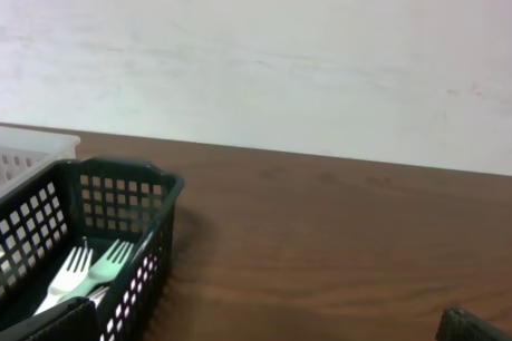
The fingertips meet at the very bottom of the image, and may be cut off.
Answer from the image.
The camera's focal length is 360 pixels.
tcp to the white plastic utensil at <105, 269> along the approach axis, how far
20.3 cm.

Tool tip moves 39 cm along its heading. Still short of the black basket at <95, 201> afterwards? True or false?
False.

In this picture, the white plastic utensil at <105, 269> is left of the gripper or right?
Left.

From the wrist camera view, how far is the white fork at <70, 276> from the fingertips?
29.4 cm.

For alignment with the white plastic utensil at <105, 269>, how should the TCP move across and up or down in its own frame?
Left: 14.8 cm, down: 12.5 cm.

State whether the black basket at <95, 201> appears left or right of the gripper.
Left.

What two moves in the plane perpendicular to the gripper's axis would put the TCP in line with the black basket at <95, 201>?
Left: 16.9 cm, down: 7.9 cm.

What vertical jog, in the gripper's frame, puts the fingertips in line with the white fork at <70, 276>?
Down: 12.9 cm.

